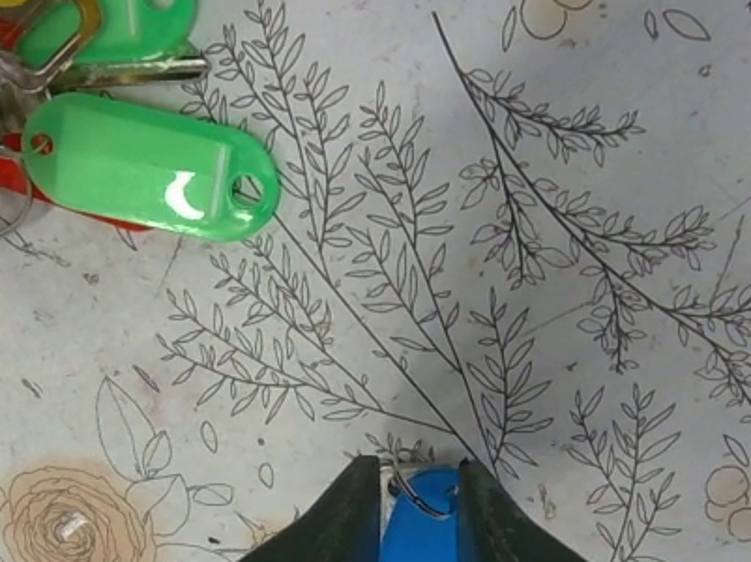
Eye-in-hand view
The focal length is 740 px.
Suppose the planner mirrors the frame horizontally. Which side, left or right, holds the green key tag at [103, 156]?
right

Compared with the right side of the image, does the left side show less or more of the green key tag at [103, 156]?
more

